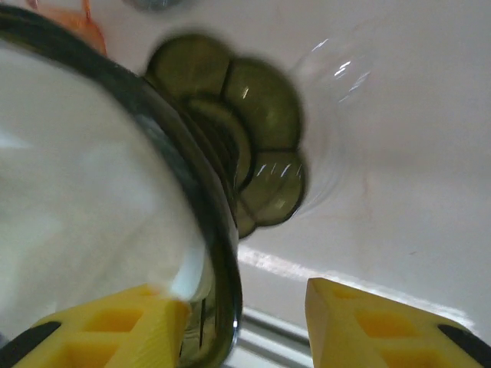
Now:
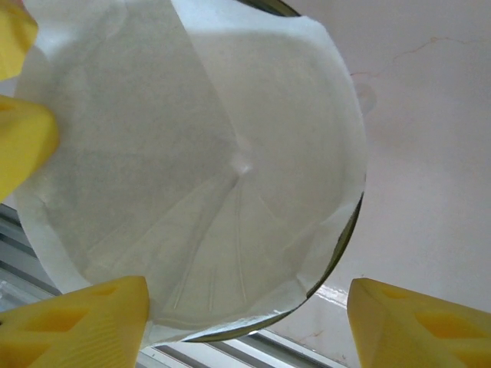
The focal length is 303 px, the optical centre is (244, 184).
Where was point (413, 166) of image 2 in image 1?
[449, 110]
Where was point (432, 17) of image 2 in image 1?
out of view
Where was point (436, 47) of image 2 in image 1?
out of view
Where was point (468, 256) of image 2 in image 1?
out of view
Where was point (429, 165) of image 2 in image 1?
[469, 103]
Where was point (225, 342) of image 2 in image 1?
[267, 348]
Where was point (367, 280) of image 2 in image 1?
on the gripper
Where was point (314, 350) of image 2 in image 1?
hidden
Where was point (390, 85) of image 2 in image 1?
[399, 24]
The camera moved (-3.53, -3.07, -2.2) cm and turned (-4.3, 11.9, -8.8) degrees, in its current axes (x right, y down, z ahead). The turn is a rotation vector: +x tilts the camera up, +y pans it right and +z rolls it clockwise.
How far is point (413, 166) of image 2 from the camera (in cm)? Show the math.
Same point in image 1: (449, 110)
Lens distortion: small
Without the rotation = (449, 110) rotated by (4.3, -11.9, 8.8) degrees = (379, 120)
Shift in y = 120 - 166 = -46 px
Pixels from centre = 120 - 184 = -64 px
Depth = (focal length * move down - pixels from centre * move ahead) / shift = (303 * (-3.07) - (-64) * (-2.2)) / (-46) = (-930.21 - 140.8) / (-46) = -1071.01 / (-46) = 23.3 cm
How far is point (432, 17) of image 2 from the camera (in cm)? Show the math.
Same point in image 1: out of view, so can't triangulate
Depth by eye: about 21.8 cm
